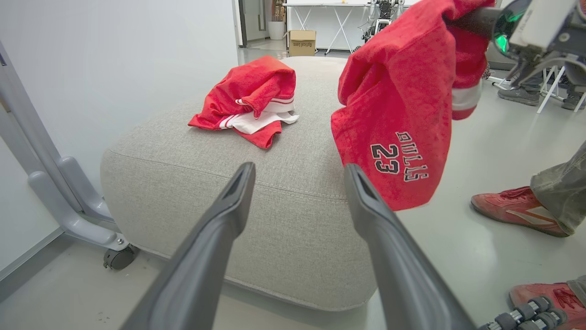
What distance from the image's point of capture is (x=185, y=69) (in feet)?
2.912

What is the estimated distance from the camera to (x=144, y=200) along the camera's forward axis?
1.239 ft

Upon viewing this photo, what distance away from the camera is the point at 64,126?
0.528m

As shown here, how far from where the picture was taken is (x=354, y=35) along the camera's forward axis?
11.299ft

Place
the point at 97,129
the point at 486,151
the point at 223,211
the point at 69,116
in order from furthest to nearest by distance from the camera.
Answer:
the point at 486,151 > the point at 97,129 > the point at 69,116 > the point at 223,211

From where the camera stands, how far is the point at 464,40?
0.200 m

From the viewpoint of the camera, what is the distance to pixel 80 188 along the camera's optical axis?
22.41 inches

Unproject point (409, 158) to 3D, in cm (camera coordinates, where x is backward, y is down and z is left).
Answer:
(-22.7, 0.1, -11.9)

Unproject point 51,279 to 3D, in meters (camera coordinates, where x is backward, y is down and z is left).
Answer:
(-0.496, 0.294, 0.585)

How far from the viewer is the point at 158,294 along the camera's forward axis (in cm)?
5.0

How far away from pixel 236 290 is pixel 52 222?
0.497m

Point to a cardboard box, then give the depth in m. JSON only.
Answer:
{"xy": [301, 41], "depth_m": 3.146}

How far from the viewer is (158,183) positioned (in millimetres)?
359

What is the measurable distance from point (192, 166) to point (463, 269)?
0.679 meters

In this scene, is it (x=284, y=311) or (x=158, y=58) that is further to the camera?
(x=158, y=58)

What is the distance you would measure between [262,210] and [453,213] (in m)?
0.697

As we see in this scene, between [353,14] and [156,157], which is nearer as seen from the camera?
[156,157]

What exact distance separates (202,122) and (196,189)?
0.122 meters
